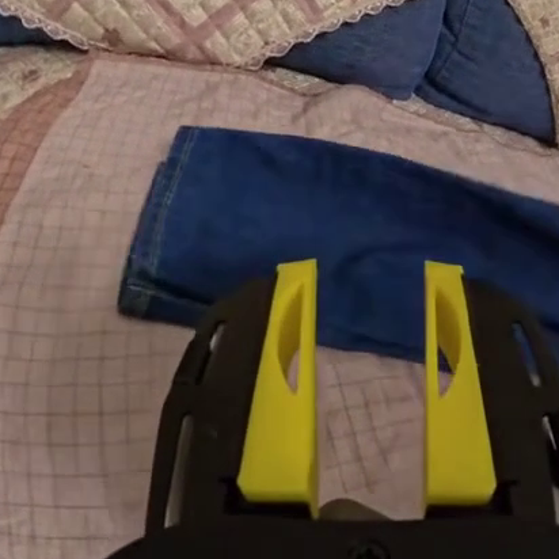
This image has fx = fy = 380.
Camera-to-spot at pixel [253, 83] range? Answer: 540 mm
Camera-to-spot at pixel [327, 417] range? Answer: 292 mm
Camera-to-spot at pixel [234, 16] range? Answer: 483 mm
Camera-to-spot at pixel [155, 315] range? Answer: 311 mm
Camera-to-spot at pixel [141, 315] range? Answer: 310 mm
